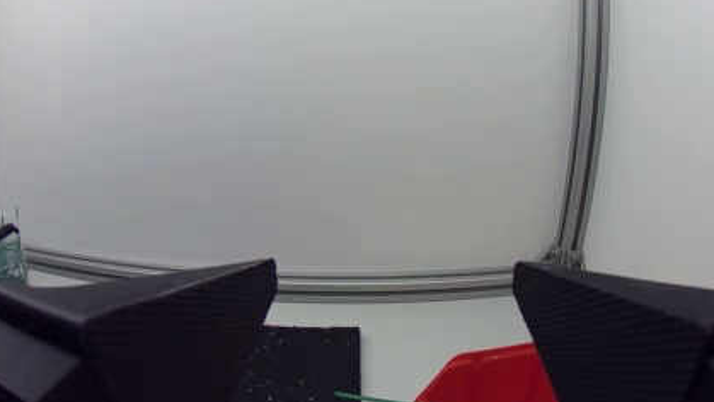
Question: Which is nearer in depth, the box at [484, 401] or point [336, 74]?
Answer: box at [484, 401]

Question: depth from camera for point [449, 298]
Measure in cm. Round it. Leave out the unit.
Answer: 63

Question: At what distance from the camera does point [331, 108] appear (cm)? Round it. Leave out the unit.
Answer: 57

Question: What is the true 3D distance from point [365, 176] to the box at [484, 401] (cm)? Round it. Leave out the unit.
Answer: 38

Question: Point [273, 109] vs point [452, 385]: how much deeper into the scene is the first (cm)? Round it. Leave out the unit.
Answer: 23

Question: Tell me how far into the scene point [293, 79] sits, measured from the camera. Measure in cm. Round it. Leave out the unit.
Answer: 56

